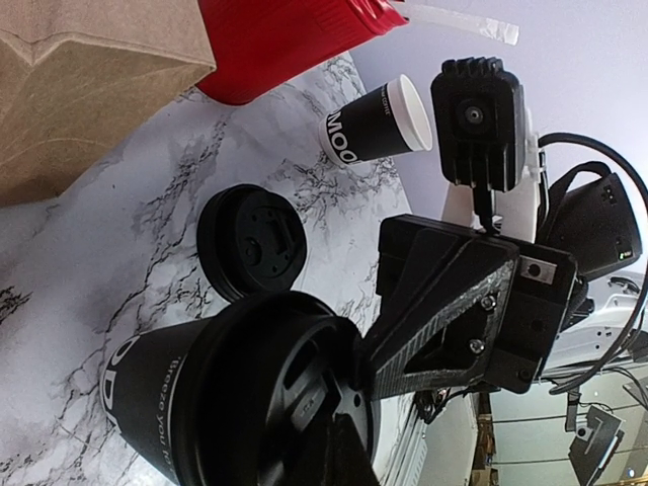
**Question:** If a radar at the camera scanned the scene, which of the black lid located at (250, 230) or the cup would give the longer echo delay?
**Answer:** the cup

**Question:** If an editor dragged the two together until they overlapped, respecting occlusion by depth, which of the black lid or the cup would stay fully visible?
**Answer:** the black lid

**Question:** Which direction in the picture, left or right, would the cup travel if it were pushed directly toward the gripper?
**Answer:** left

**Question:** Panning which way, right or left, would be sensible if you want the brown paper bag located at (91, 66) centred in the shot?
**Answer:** left

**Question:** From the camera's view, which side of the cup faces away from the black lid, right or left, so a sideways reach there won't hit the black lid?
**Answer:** right

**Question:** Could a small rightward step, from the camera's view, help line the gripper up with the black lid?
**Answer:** no

